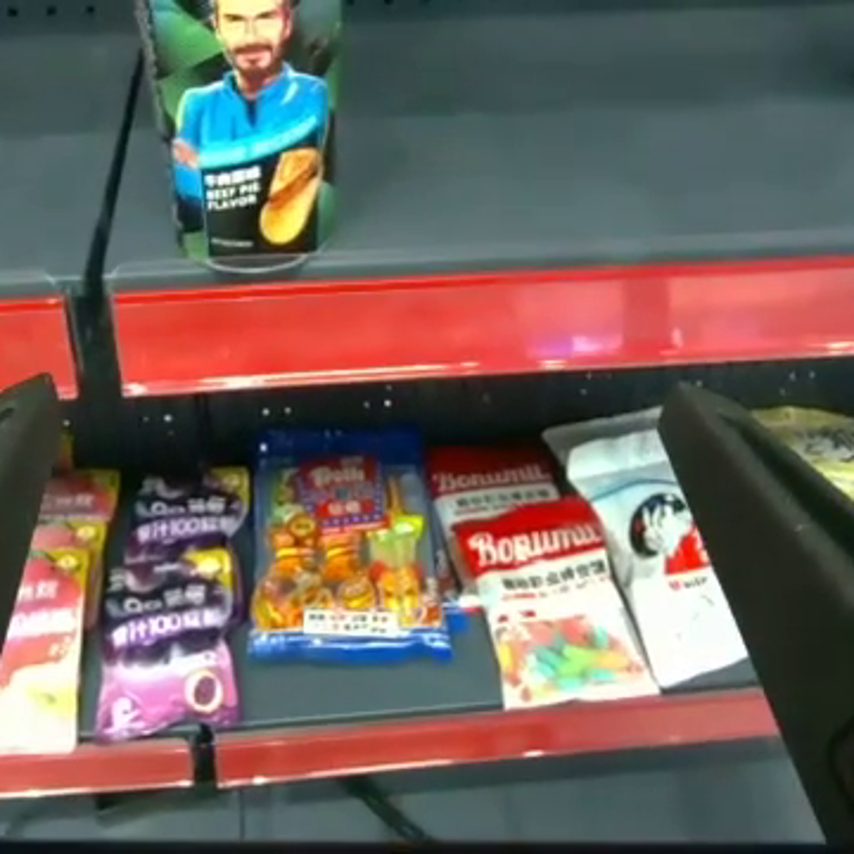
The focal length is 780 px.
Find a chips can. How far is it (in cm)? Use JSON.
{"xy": [243, 55], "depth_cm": 24.8}
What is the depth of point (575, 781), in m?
0.949
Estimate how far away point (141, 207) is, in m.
0.340
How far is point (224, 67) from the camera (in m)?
0.251
